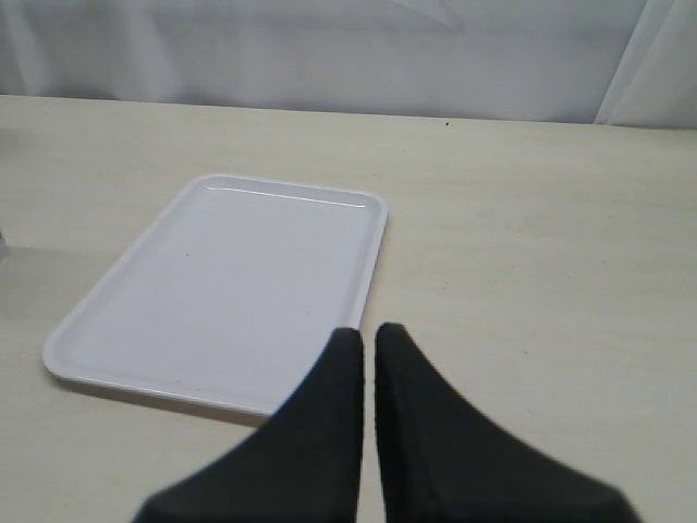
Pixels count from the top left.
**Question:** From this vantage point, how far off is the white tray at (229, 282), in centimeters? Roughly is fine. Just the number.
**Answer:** 42

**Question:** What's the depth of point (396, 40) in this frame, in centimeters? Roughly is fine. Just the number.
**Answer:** 64

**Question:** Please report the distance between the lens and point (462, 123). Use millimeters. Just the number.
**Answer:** 678

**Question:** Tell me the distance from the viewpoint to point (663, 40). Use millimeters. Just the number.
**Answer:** 607

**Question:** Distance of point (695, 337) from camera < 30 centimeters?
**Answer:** nope

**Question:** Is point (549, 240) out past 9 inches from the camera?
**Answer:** yep

